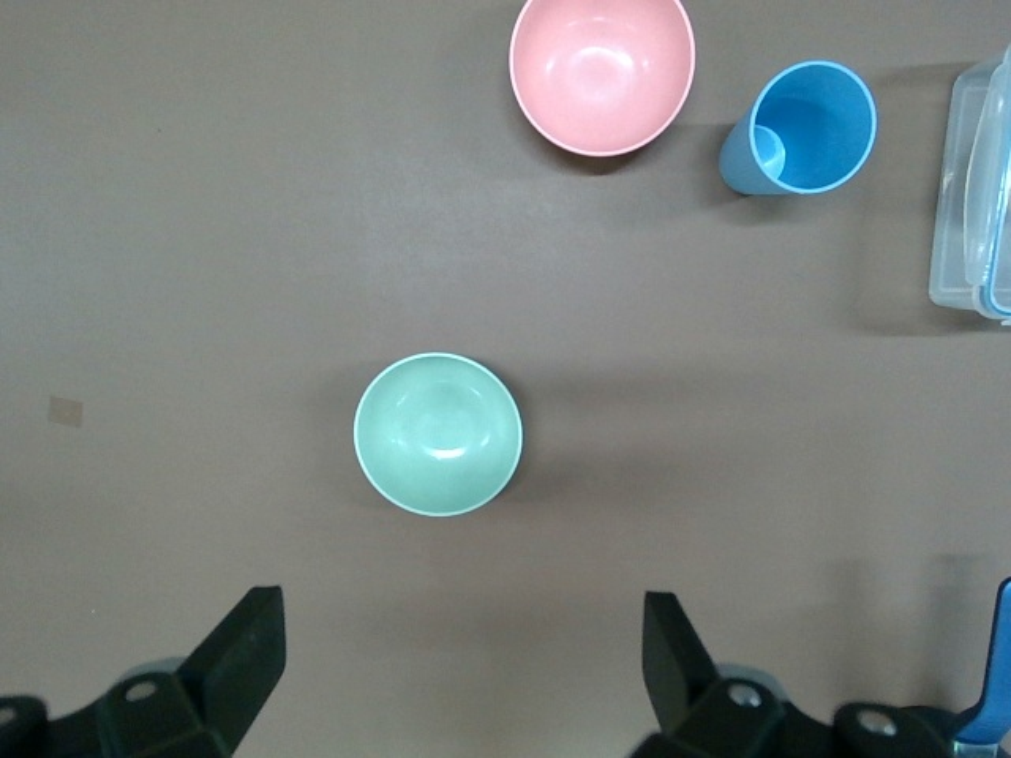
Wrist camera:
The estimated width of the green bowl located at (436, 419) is 138 mm.
